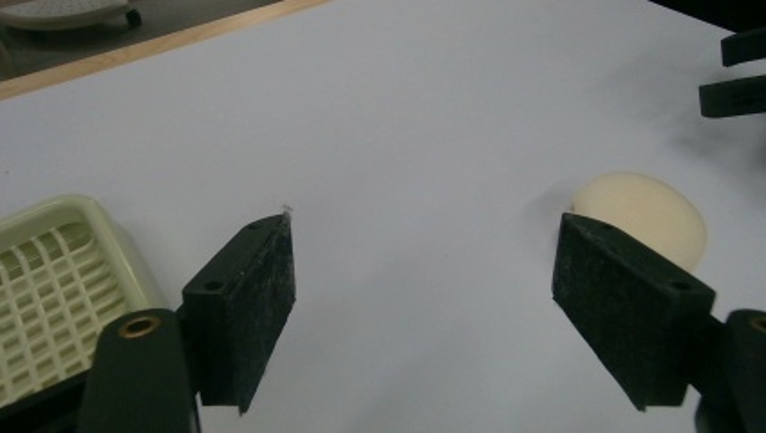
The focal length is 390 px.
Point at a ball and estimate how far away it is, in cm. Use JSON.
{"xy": [645, 217], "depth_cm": 20.2}
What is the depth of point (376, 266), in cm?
21.7
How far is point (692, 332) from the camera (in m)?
0.07
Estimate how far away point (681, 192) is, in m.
0.26
